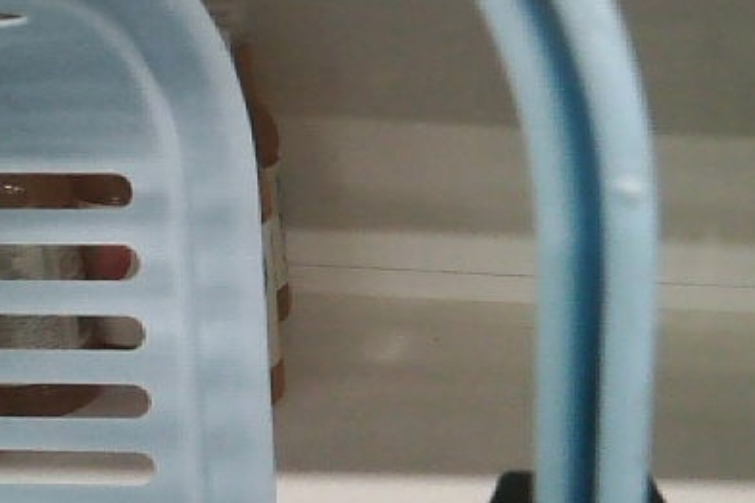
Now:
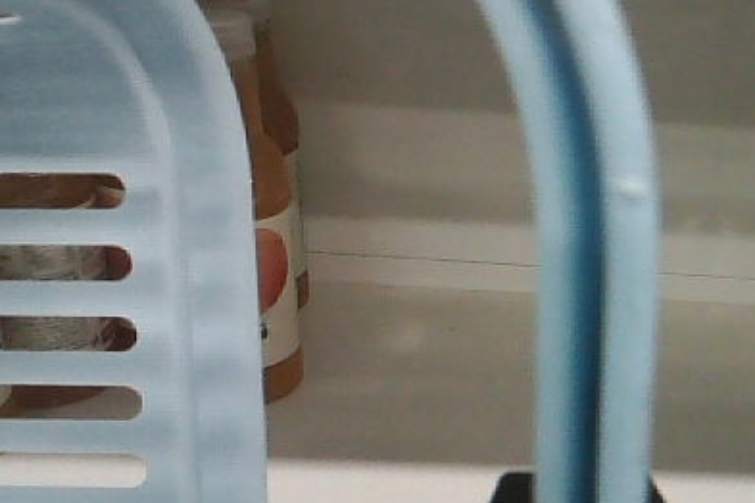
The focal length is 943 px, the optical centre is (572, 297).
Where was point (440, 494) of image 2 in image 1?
[429, 501]
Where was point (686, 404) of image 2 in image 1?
[672, 411]
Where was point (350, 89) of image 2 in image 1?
[333, 101]
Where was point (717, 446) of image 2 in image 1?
[703, 453]
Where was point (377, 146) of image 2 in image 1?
[361, 158]
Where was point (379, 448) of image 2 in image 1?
[365, 460]
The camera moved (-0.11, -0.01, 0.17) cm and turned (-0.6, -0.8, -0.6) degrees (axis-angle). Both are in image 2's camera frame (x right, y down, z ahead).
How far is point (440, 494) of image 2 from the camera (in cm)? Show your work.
Match in image 1: (429, 501)
Lens distortion: small
Corrected for the turn = (429, 501) rotated by (0.6, 0.8, 0.6) degrees = (441, 489)
Parallax in y = 489 - 494 = -5 px, too small to triangulate
Depth ≈ 45.7 cm
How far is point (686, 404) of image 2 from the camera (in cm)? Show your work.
Match in image 1: (672, 411)
Lens distortion: small
Corrected for the turn = (672, 411) rotated by (0.6, 0.8, 0.6) degrees = (684, 402)
Parallax in x = 684 - 686 = -2 px, too small to triangulate
Depth ≈ 54.2 cm
